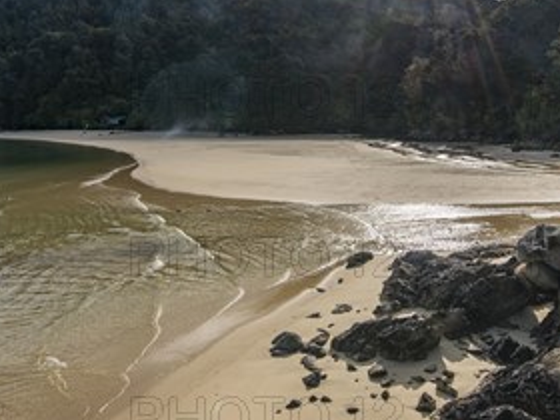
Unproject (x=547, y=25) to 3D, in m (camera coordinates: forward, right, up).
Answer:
(51.25, 26.59, 18.38)

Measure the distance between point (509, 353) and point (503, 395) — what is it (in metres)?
1.94

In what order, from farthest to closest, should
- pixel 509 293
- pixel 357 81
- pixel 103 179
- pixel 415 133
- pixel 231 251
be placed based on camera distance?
pixel 357 81, pixel 415 133, pixel 103 179, pixel 231 251, pixel 509 293

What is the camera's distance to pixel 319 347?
9.23 metres

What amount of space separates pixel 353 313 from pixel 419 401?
3.58 metres

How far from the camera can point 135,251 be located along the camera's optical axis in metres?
16.6

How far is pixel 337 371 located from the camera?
8380mm

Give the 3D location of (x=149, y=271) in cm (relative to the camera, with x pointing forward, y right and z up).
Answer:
(1469, -329, -149)

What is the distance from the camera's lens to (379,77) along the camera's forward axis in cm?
6787

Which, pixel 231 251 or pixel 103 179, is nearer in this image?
pixel 231 251

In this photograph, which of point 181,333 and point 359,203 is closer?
point 181,333

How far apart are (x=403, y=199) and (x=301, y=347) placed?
1436 centimetres

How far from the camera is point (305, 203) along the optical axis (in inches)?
882

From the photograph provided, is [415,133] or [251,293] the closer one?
[251,293]

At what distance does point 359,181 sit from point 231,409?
2087 cm

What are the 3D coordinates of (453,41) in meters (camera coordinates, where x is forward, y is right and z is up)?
(54.44, 17.99, 17.56)

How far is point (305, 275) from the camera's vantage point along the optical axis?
1375 cm

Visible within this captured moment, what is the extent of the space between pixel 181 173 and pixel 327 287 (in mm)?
23935

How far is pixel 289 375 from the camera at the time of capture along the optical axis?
27.9 feet

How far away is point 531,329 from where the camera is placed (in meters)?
8.82

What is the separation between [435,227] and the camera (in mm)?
17496

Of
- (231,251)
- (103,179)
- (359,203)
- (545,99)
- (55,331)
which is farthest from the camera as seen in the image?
(545,99)

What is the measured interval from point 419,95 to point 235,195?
3554 cm
